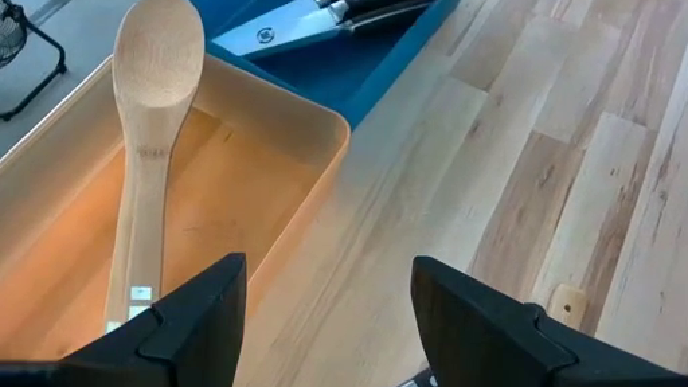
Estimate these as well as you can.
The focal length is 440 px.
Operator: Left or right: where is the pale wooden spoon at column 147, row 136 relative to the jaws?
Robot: Left.
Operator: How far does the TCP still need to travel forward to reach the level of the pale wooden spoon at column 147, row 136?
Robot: 194 millimetres.
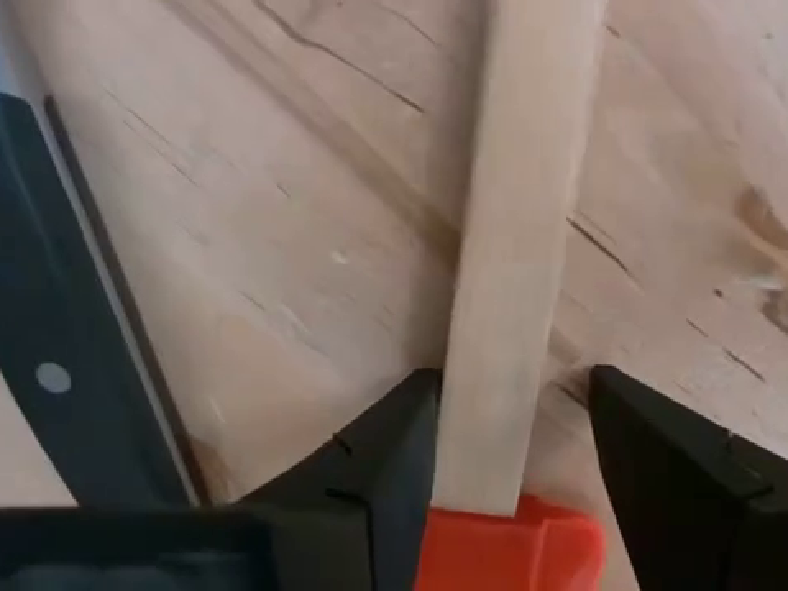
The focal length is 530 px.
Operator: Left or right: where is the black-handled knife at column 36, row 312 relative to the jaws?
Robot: Left.
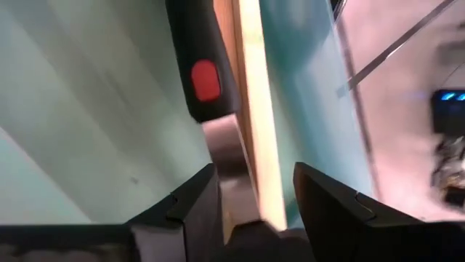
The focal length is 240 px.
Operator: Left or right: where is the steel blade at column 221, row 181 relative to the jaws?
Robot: Left.
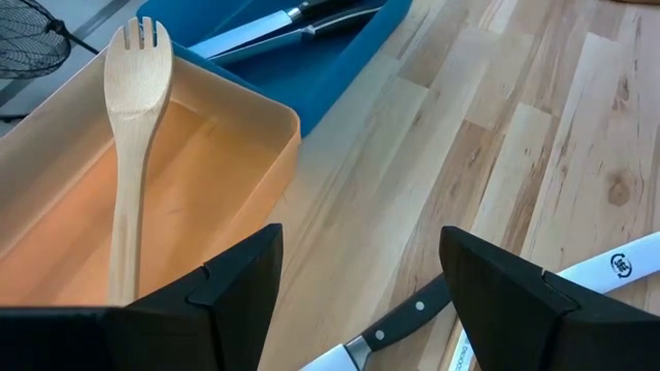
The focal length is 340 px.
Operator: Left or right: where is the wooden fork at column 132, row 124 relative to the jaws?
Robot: Left.
